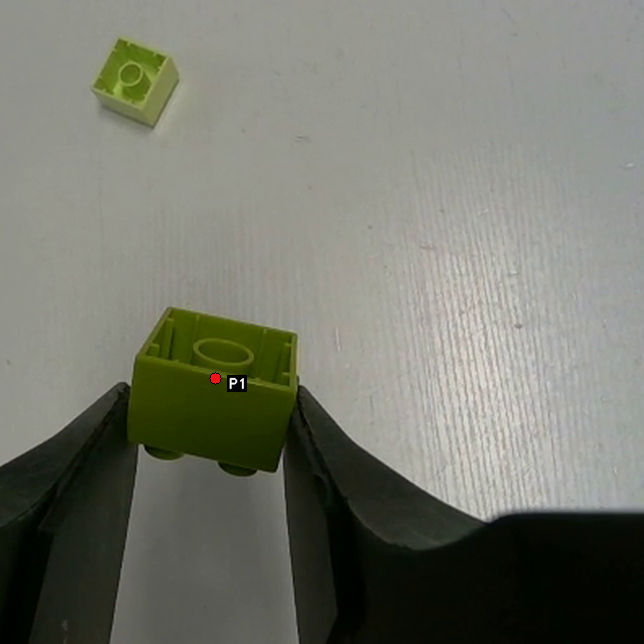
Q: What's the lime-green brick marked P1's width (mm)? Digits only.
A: 32
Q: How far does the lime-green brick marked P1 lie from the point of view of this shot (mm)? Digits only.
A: 121
